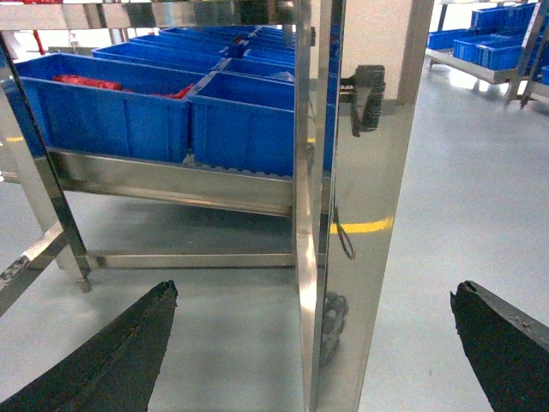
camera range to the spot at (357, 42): 15 centimeters
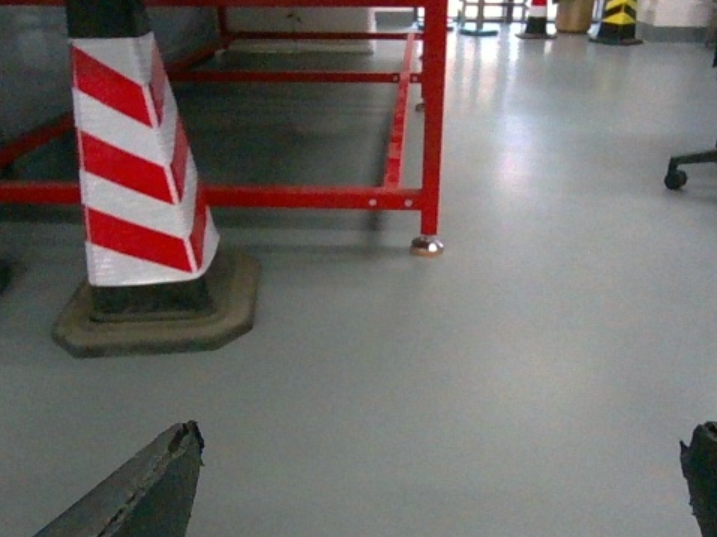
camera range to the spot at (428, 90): 124 centimeters
